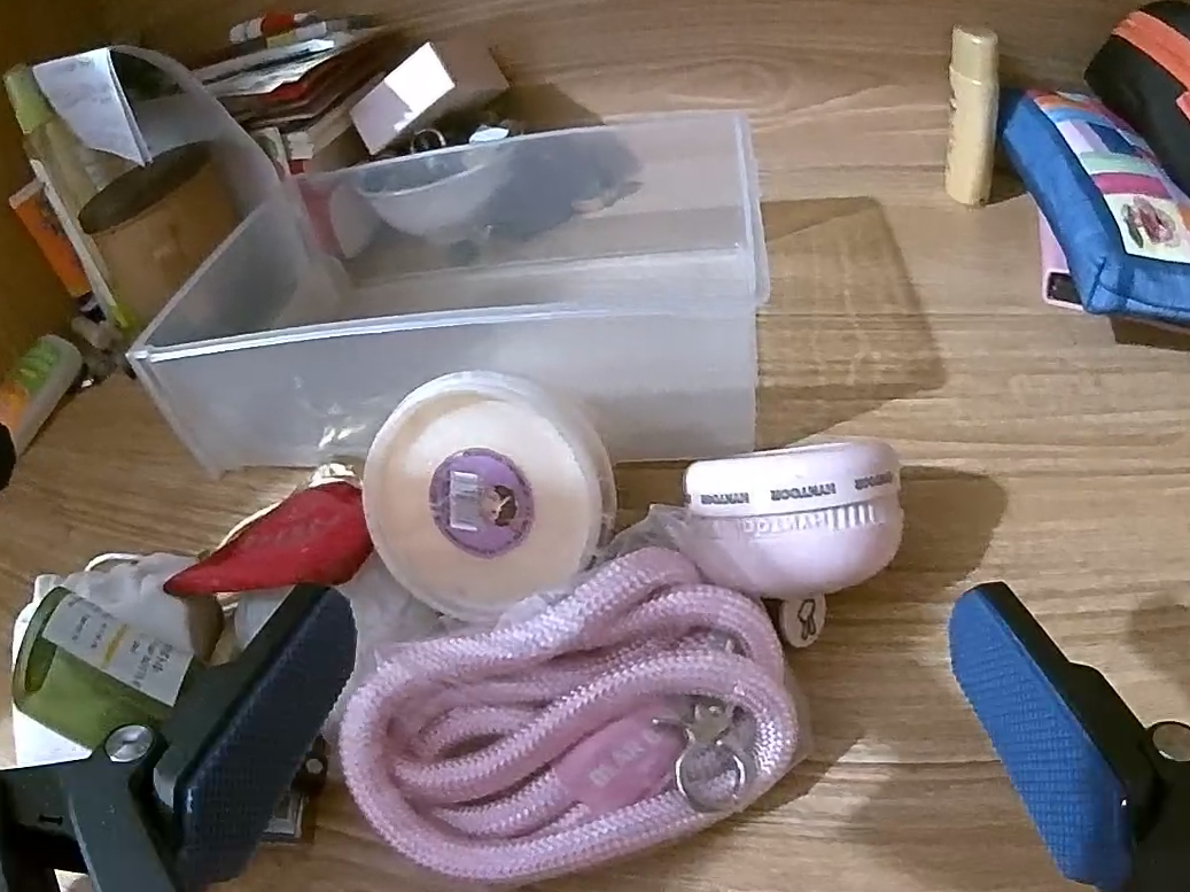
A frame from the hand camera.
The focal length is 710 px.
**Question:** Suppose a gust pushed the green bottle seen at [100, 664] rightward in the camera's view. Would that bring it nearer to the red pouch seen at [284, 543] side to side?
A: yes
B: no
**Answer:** A

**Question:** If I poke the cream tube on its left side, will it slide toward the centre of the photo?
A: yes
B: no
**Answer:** B

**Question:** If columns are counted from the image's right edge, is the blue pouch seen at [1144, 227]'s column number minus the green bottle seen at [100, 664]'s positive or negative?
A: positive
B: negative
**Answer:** B

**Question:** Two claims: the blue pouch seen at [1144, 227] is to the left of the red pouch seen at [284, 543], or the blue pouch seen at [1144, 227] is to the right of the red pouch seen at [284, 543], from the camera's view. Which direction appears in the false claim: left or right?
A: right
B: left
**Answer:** B

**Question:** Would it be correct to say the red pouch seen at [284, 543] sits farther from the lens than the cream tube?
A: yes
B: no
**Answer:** B

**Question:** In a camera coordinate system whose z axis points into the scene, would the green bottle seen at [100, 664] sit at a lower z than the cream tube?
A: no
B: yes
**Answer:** B

